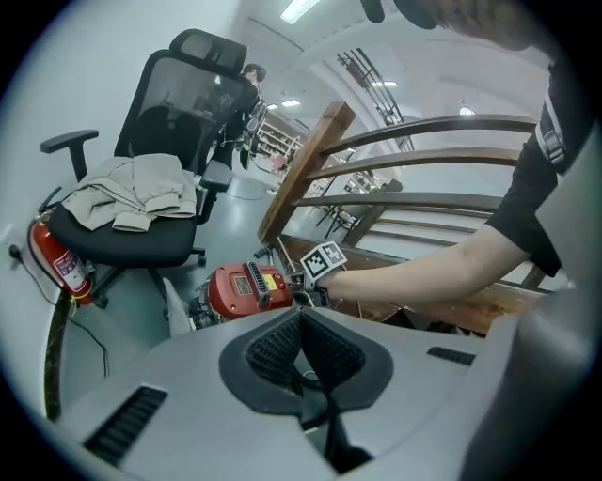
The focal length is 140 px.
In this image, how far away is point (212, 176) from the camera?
1.111 feet

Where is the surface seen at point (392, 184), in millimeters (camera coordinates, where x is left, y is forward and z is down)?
(-1364, 1804, -804)

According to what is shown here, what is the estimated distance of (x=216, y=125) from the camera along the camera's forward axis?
487 mm

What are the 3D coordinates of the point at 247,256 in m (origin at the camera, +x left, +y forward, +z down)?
(0.434, 1.129, 0.143)

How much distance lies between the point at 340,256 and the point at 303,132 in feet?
16.474

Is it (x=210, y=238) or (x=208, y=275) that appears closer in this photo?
(x=208, y=275)

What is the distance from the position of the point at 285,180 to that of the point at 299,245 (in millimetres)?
560

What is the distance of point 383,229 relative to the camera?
6.460 feet

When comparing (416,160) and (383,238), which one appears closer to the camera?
(416,160)

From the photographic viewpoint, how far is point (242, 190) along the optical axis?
6.824 feet

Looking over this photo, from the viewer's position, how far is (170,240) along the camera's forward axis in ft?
1.065

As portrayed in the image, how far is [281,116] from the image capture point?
3.724 meters

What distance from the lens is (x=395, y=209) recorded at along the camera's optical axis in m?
1.866

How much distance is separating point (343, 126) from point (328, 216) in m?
2.023

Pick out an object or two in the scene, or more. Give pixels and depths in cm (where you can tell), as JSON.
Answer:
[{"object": "fire extinguisher", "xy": [59, 264]}, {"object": "black office chair", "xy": [151, 226]}, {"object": "vacuum", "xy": [246, 287], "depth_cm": 39.3}]

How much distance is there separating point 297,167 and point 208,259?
945 mm

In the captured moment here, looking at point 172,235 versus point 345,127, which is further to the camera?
point 345,127

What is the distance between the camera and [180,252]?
0.333 m
